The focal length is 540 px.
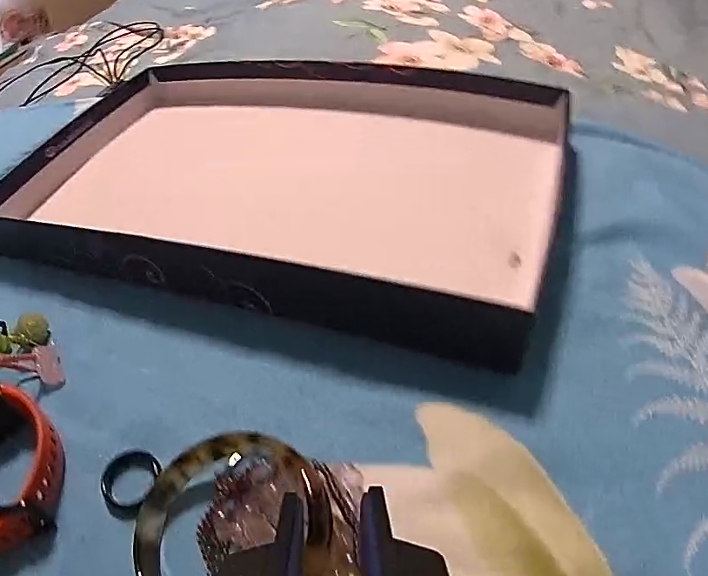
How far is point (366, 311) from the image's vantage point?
0.183 meters

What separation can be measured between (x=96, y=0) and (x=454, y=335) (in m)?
2.827

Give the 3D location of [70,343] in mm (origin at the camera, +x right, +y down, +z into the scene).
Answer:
(-122, 20, 207)

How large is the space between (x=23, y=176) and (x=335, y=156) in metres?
0.193

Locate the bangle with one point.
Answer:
(186, 472)

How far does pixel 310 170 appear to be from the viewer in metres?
0.281

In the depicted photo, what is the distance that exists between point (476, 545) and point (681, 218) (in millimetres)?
198

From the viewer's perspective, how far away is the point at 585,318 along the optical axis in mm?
194

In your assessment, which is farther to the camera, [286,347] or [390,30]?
[390,30]

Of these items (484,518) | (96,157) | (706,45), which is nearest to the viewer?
(484,518)

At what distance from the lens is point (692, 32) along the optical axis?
81.5 cm

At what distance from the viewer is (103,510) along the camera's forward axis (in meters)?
0.150

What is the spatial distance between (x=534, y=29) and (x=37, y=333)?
2.573ft

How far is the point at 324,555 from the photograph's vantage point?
0.121 meters

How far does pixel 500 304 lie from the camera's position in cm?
15.8

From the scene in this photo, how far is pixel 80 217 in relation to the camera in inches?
10.98

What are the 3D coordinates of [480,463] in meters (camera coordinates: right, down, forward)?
(0.039, 0.052, 0.154)

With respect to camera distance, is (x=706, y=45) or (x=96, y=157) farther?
(x=706, y=45)
